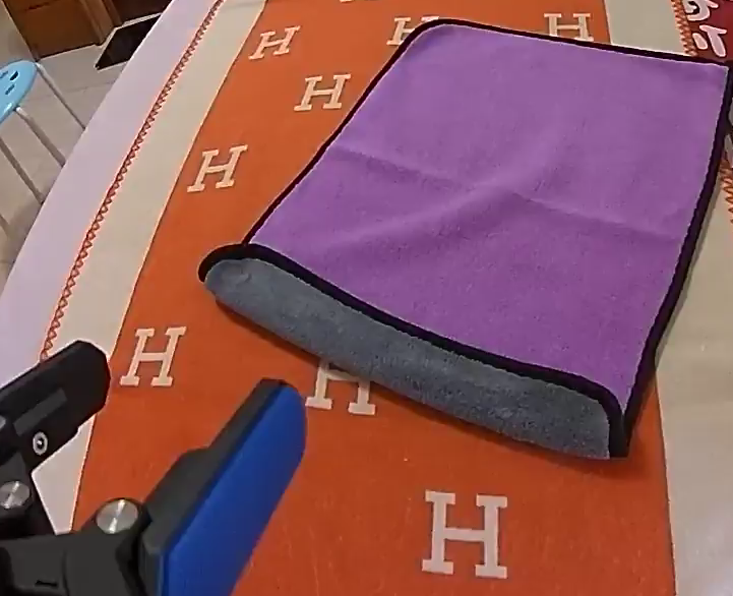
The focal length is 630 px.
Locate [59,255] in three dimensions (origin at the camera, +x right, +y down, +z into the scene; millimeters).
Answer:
(-287, -27, 524)

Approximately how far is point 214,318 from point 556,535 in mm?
269

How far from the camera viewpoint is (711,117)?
400 millimetres

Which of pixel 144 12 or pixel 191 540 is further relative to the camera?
pixel 144 12

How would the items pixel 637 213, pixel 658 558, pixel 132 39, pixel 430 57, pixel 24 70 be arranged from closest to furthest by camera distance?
pixel 658 558
pixel 637 213
pixel 430 57
pixel 24 70
pixel 132 39

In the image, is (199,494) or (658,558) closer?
(199,494)

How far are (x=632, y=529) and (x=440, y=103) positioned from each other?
1.155 ft

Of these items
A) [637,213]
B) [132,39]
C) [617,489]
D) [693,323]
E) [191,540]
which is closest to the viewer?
[191,540]

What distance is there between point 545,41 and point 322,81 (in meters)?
0.207

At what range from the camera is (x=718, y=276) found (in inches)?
13.62

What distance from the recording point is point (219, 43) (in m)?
0.642

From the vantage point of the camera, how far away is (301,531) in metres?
0.343

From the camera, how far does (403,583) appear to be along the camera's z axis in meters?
0.312

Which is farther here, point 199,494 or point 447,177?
point 447,177

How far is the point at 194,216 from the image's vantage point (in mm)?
499

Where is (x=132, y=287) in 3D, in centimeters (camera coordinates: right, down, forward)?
(-19.0, -0.3, 47.8)

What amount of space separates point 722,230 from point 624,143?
0.099 meters

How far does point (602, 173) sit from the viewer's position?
406mm

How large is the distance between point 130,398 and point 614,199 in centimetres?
36.8

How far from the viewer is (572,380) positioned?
0.326 m

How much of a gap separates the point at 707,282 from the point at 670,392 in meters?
0.081

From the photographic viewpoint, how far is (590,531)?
0.975 ft

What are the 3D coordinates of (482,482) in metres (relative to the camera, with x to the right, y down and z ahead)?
(0.059, 0.102, 0.329)
